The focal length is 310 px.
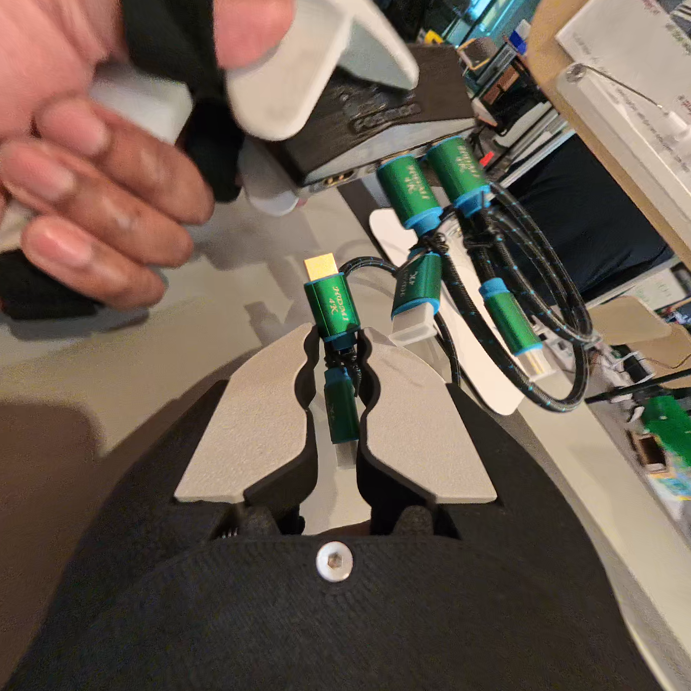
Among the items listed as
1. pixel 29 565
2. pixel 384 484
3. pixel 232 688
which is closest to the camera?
pixel 232 688

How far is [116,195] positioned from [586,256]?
1.14m

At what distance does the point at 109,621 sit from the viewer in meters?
0.04

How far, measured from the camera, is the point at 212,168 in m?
0.14

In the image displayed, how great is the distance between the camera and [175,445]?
0.241 feet

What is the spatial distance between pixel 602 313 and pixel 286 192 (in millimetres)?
1646

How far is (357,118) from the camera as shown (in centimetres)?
11.9

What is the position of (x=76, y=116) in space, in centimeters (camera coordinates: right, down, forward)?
(-7.6, -6.5, 8.7)

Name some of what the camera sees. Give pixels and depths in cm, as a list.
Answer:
- white card (482, 371): 27.5 cm
- green circuit board (676, 431): 149.2 cm
- printed sheet (629, 62): 23.7 cm
- green plug (331, 304): 12.7 cm
- dark hub (371, 114): 12.0 cm
- pale table (212, 359): 15.3 cm

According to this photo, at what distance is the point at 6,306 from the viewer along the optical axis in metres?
0.09

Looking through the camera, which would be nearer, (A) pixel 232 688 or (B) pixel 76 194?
(A) pixel 232 688

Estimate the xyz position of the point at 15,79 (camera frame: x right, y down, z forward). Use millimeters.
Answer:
(-81, -65, 75)

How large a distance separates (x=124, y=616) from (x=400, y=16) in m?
4.30

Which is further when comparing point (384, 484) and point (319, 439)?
point (319, 439)

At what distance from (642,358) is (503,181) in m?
1.84

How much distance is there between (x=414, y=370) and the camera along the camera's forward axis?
0.10 meters

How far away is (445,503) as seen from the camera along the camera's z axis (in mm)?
62

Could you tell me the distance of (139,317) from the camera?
0.14 m
